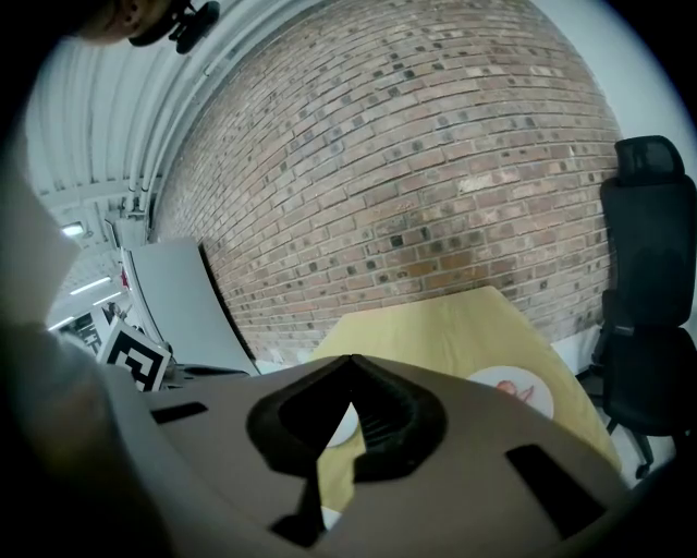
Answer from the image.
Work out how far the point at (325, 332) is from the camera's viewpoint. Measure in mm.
830 millimeters.
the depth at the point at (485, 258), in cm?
47.8 centimeters.
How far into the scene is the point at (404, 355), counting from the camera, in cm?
35.8 centimeters.
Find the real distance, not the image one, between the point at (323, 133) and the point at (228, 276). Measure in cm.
107.8 centimeters.
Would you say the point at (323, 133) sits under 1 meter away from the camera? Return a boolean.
True
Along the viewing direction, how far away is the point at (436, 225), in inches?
20.1 inches.
